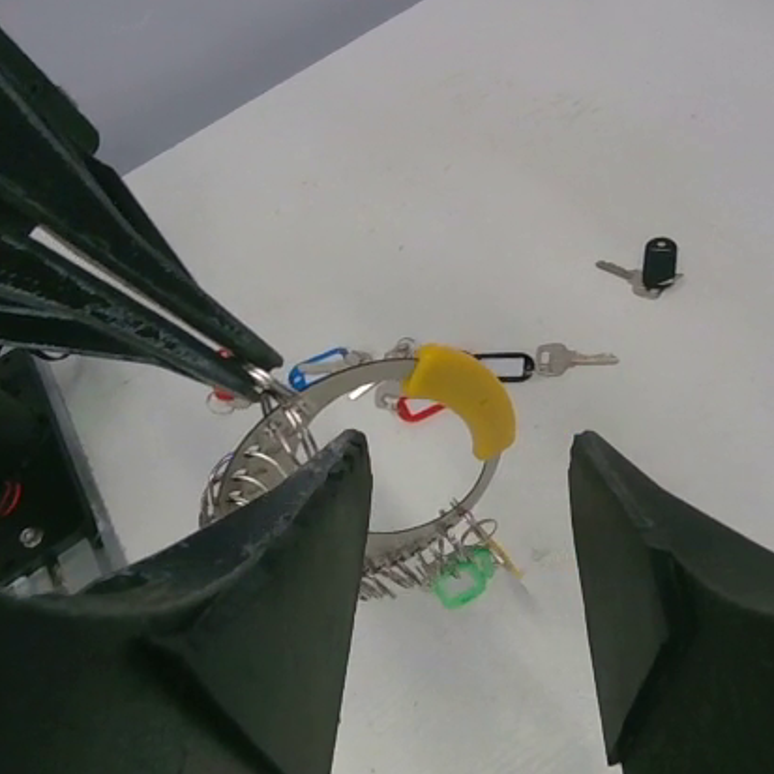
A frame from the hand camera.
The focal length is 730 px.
Question: How far in front of the tool tip does the bare silver key at (555,358) sit along the gripper's pointing direction, ignoring sideways offset?
Answer: About 8.7 inches

Question: distance left right from fingers to the yellow tag at (450,377)?
Answer: Left 0.2 inches

Question: gripper pushed 1 inch where it points... still short of the yellow tag at (450,377)? Return a boolean.
Answer: True

Question: Do you need to move left to be aligned with the bare silver key at (555,358)? Return a boolean.
Answer: False

